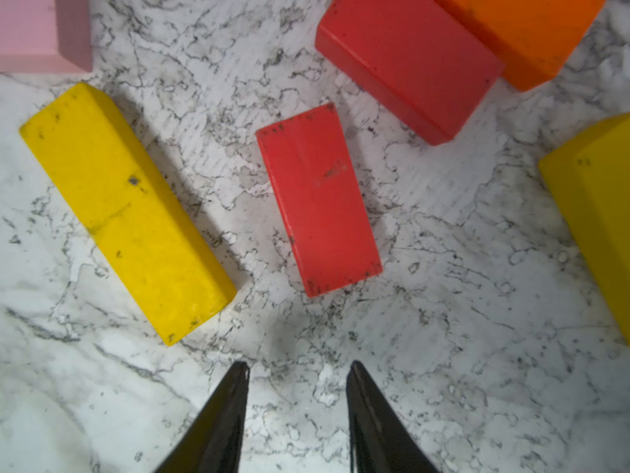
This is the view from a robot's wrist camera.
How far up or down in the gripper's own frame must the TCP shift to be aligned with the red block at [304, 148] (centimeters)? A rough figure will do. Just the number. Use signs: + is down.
-7
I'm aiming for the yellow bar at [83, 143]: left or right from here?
left
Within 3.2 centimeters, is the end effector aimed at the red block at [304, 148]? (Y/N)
N
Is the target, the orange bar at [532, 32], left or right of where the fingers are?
right
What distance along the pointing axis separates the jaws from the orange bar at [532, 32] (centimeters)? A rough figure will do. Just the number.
5
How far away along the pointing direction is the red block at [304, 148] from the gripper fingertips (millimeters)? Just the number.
34
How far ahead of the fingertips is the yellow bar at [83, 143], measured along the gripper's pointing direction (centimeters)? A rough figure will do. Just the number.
3
